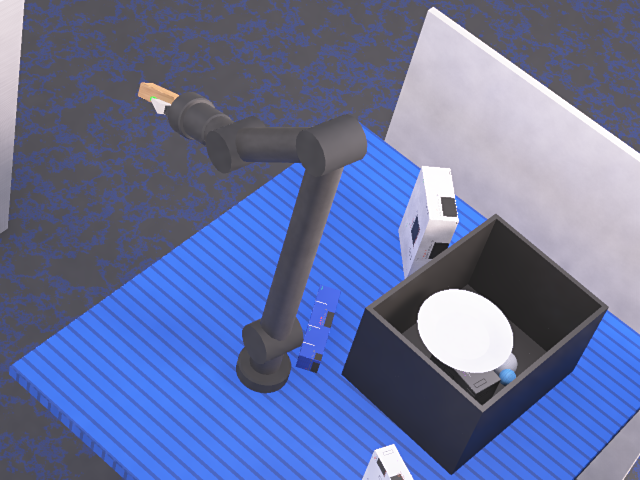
sensor-to-point (384, 54) distance: 4.9 meters.
the box at (428, 219) camera depth: 3.1 meters.
point (310, 357) z distance from camera: 3.0 meters.
point (361, 382) ↔ the box at (428, 219) distance: 0.4 meters.
the plate at (465, 331) camera depth: 3.0 meters.
